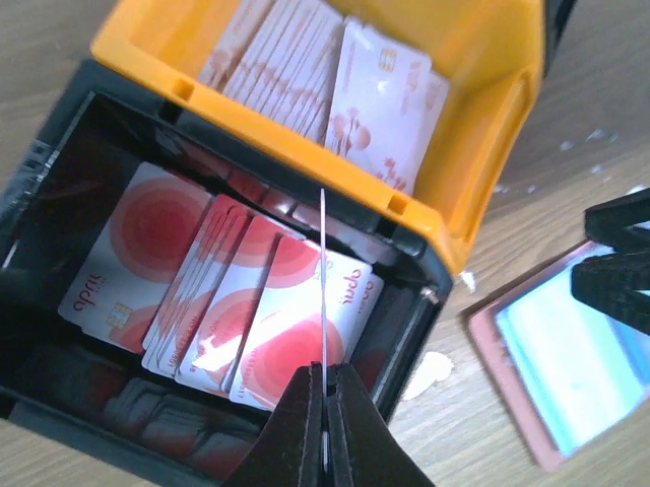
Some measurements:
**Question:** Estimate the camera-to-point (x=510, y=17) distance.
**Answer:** roughly 18.0 centimeters

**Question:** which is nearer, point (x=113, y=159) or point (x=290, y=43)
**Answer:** point (x=113, y=159)

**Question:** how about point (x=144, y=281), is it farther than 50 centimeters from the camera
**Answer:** no

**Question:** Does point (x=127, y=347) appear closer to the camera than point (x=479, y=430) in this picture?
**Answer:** yes

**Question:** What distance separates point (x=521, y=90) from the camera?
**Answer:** roughly 20.4 centimeters

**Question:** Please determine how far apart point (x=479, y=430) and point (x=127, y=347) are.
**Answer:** roughly 20.2 centimeters

